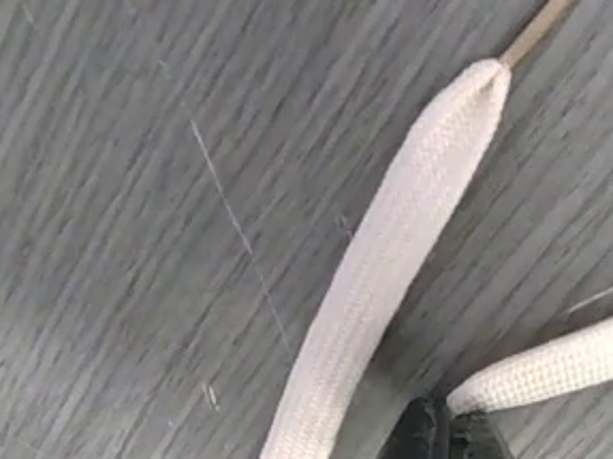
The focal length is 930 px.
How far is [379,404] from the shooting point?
0.490 feet

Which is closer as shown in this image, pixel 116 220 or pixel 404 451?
pixel 404 451

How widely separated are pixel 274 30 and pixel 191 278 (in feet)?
0.134

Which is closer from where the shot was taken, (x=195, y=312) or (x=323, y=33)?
(x=323, y=33)

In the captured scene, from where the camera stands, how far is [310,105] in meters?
0.133

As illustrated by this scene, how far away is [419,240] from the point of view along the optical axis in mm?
133

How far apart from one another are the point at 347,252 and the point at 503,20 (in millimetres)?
41

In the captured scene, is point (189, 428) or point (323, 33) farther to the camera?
point (189, 428)

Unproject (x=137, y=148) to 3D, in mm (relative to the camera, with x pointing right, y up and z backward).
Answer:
(-24, 11, -141)

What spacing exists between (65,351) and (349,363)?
0.156 ft

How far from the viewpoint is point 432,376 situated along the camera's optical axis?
14.5 cm

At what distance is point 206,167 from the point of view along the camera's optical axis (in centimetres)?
14.0

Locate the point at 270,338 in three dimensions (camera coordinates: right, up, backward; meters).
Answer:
(-0.005, -0.018, -0.149)

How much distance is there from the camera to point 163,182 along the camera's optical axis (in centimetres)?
14.3

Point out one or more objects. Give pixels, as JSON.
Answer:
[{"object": "laces", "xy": [381, 270]}]

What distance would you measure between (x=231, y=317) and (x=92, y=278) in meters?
0.022

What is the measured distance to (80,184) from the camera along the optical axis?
0.479 ft

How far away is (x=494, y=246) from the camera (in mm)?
135
